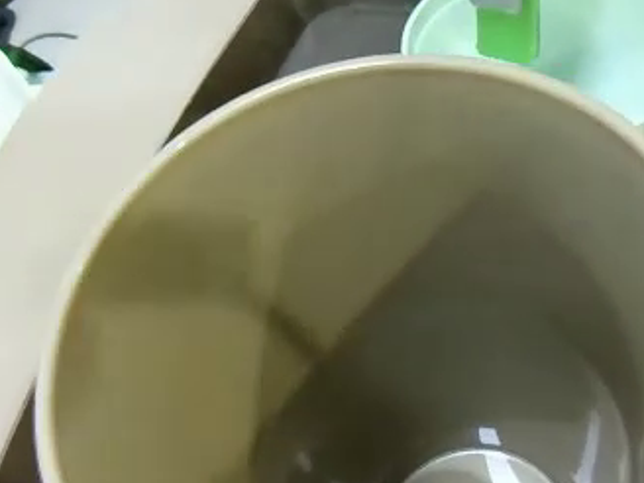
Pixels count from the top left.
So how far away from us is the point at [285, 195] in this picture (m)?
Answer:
The point at [285, 195] sits 0.131 m from the camera.
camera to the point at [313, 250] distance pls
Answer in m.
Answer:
Looking through the camera, the point at [313, 250] is about 0.139 m away.
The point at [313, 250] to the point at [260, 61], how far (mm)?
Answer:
distance from the point at [313, 250] to the point at [260, 61] is roughly 242 mm
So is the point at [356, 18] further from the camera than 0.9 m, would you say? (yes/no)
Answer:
No.
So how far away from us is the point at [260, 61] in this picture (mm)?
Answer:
Measured from the camera, the point at [260, 61] is 360 mm away.
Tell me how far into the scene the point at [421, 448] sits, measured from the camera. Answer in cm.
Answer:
In this image, the depth of the point at [421, 448] is roughly 17.3 cm.
